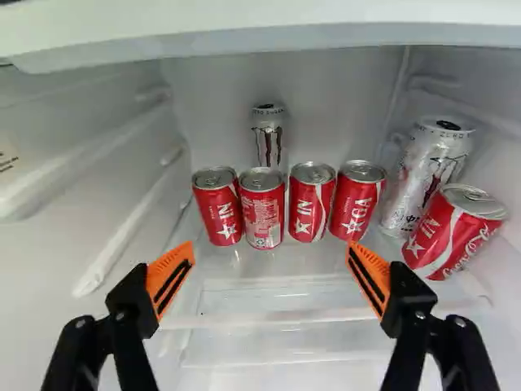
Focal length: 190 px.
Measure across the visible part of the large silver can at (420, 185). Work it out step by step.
True size ≈ 15.7 cm
Edges: (397, 236), (452, 117)
Size in the image = sqrt((452 - 397)^2 + (236 - 117)^2) = 131 px
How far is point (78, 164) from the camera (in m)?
0.158
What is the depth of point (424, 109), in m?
0.278
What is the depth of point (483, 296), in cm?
21.2
